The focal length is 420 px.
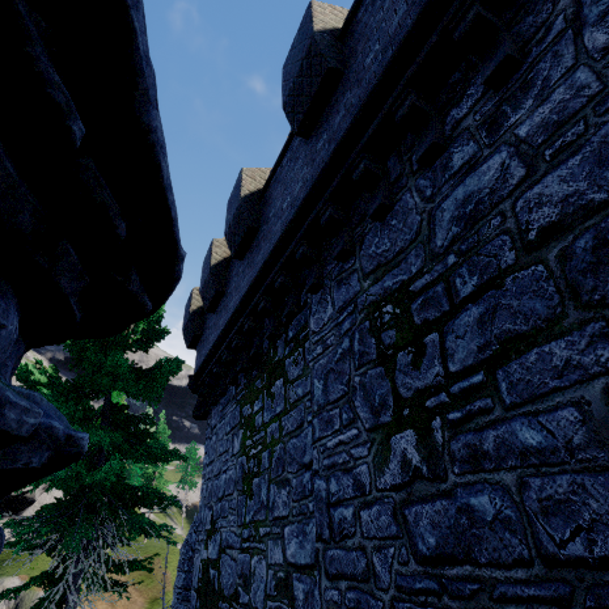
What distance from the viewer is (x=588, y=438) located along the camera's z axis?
104 inches

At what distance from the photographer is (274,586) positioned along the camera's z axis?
6521mm

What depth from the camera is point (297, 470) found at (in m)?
6.49

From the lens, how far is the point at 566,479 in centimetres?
273

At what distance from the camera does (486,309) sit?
3.60 meters

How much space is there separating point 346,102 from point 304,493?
18.8ft

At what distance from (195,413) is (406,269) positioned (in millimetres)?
10521

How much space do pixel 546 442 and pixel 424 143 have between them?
321 cm

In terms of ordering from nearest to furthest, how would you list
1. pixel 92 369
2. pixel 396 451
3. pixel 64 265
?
1. pixel 64 265
2. pixel 396 451
3. pixel 92 369

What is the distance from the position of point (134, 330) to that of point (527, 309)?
1353 centimetres

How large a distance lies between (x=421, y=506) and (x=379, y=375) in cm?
147

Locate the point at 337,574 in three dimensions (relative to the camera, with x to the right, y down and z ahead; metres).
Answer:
(0.39, 3.17, 4.98)

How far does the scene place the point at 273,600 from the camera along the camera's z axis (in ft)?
21.2

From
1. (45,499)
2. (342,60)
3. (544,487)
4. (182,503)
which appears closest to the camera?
(544,487)

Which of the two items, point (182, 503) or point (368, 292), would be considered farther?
point (182, 503)

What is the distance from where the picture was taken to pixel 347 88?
613cm

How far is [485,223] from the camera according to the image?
12.4 feet

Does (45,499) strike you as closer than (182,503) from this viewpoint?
Yes

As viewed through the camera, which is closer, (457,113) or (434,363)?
(434,363)

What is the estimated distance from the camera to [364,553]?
4564mm

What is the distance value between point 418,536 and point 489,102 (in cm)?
415

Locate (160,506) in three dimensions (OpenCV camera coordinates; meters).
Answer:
(-4.67, 6.52, 13.69)

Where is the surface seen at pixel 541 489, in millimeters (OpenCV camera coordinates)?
(1619, 1255, 2872)
